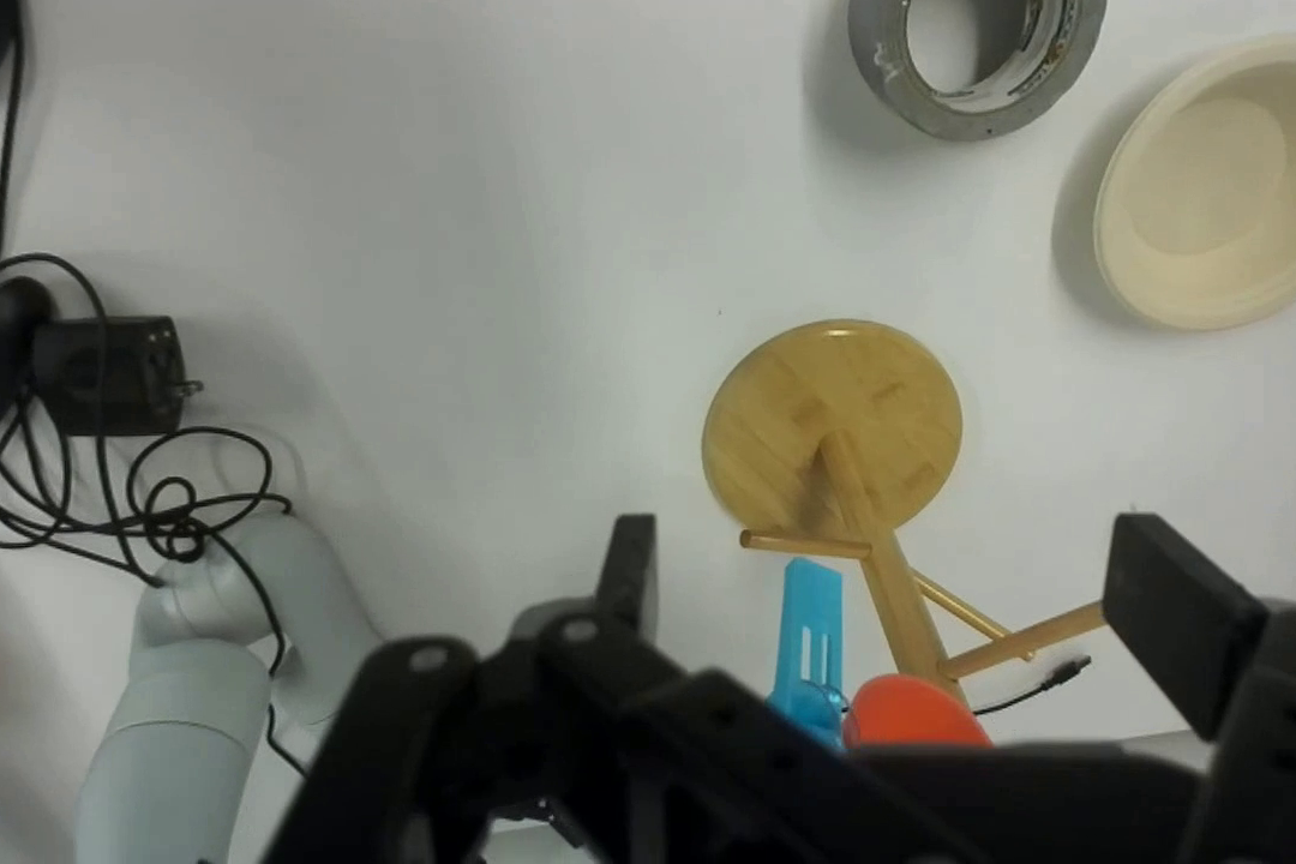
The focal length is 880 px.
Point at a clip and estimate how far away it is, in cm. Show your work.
Pixel: (810, 636)
Edge pixels: (779, 649), (842, 656)
Size in the image = √((842 - 779)² + (656 - 649)²) = 63 px
Physical size ≈ 2.2 cm
Depth = focal length · physical size / size in the image = 880 · 2.2 / 63 = 30.7 cm
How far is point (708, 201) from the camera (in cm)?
49.0
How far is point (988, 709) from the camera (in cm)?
71.6
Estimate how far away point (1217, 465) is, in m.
0.611
